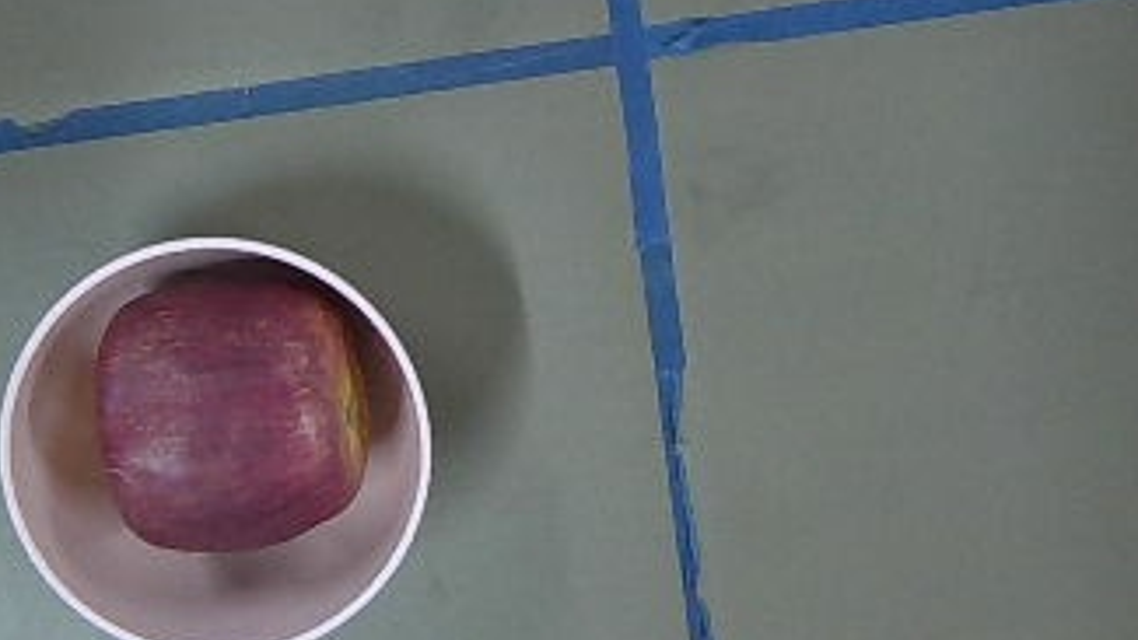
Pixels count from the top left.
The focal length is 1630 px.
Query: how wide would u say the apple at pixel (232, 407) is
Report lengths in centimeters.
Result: 7 cm.
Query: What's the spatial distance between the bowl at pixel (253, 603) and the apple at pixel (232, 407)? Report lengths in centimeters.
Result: 7 cm.
